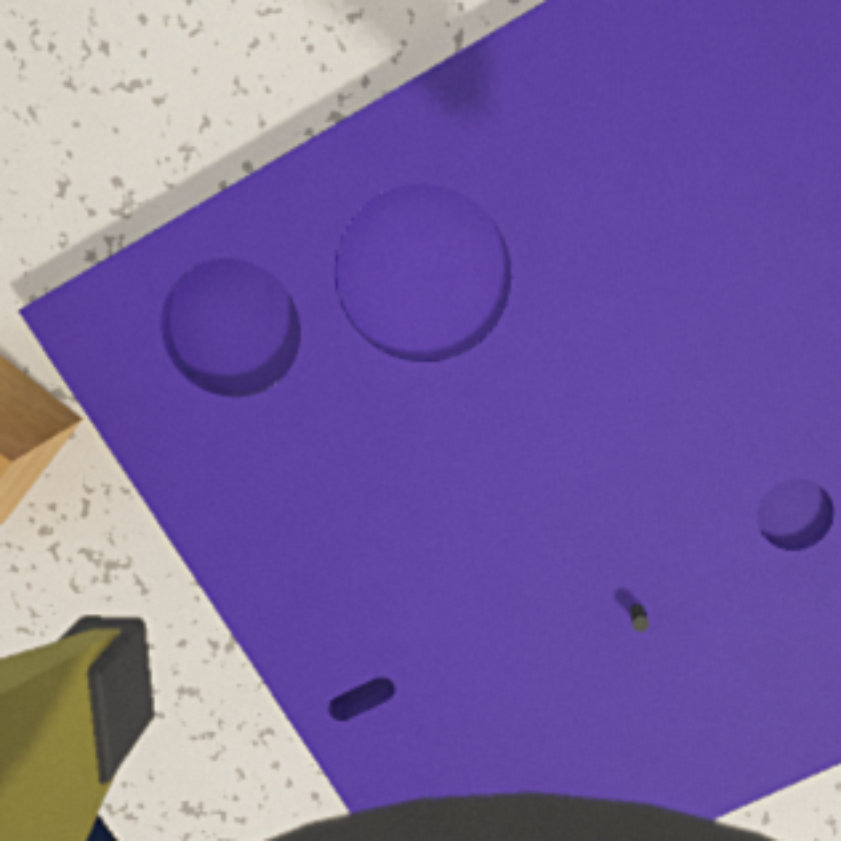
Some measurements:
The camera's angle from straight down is 16°.
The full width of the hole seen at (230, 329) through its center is 3 centimeters.
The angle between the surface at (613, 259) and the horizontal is 0°.
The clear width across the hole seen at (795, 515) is 2 centimeters.
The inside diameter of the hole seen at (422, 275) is 4 centimeters.
